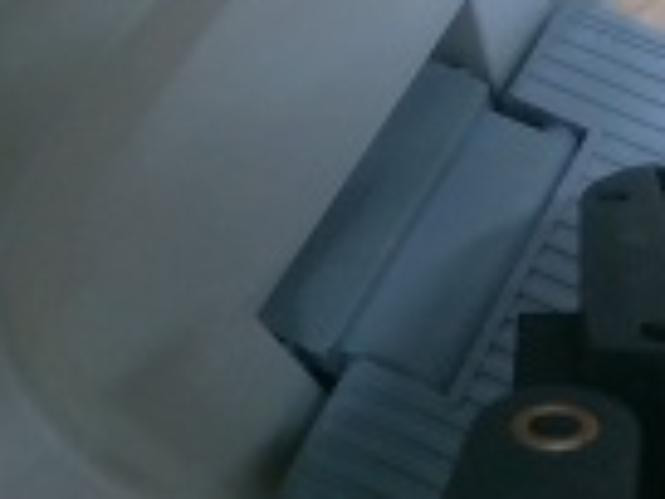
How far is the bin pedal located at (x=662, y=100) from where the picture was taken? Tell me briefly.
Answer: The bin pedal located at (x=662, y=100) lies at roughly 12.3 centimetres from the camera.
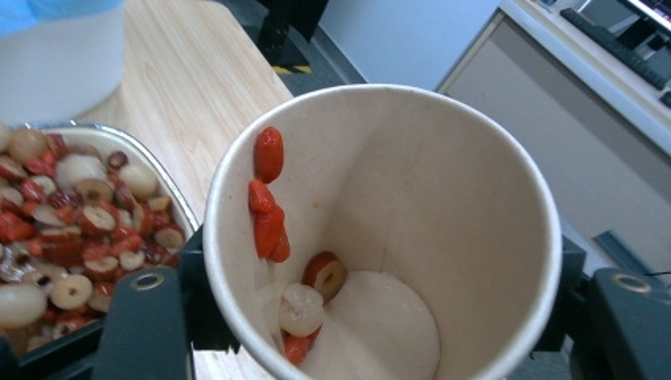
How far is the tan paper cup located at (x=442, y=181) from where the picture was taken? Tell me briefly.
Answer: The tan paper cup located at (x=442, y=181) lies at roughly 10.9 centimetres from the camera.
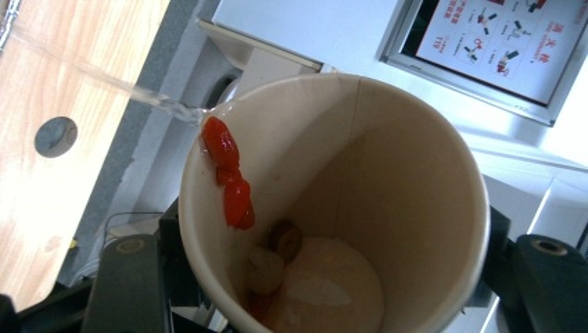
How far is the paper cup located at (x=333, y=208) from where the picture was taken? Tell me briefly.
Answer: The paper cup located at (x=333, y=208) lies at roughly 14.7 centimetres from the camera.
